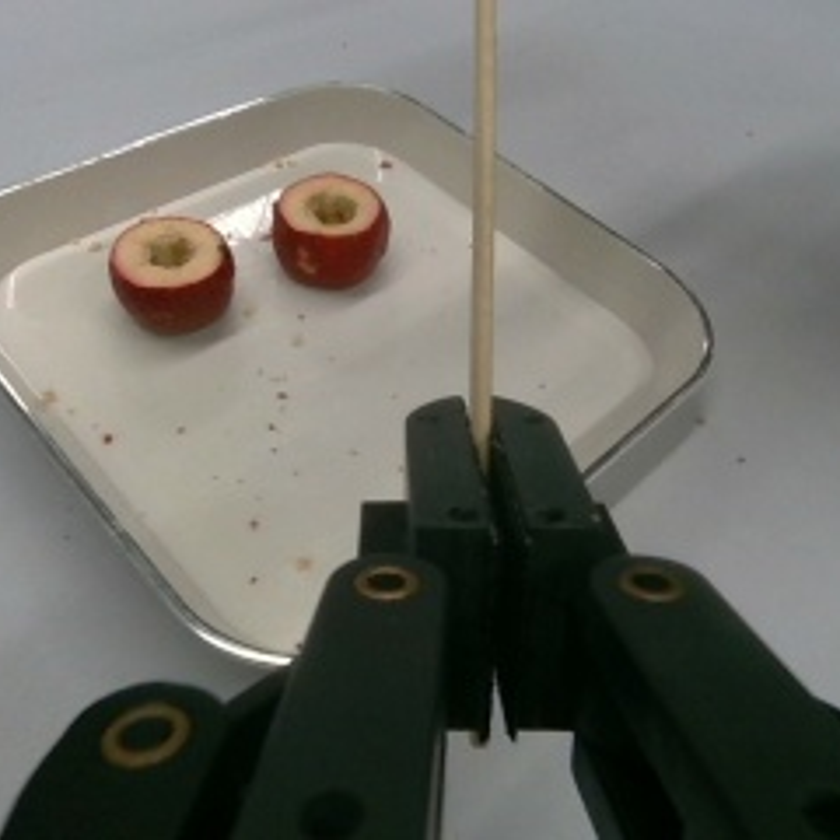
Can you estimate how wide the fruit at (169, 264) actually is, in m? 0.028 m.
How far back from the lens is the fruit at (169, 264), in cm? 19.0 cm.
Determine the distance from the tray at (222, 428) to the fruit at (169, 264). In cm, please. 4.8 cm.
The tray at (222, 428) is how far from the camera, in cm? 17.2 cm.
